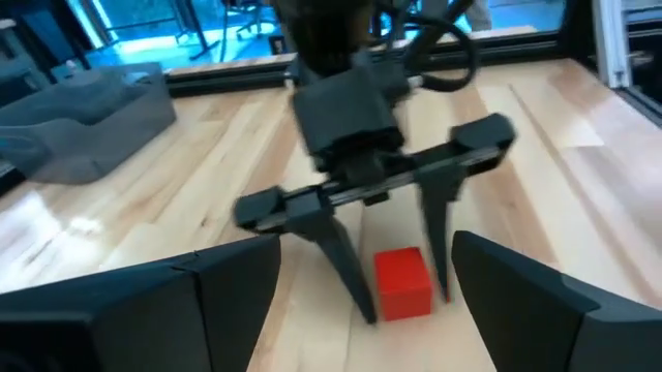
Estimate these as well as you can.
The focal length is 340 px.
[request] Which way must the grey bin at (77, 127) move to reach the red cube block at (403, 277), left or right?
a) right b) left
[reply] a)
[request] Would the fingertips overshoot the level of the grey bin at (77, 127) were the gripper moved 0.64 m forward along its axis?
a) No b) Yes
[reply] b)
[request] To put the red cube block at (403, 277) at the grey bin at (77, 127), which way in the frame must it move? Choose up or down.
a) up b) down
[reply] a)
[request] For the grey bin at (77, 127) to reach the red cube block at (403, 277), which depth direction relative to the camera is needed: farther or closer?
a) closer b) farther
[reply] a)
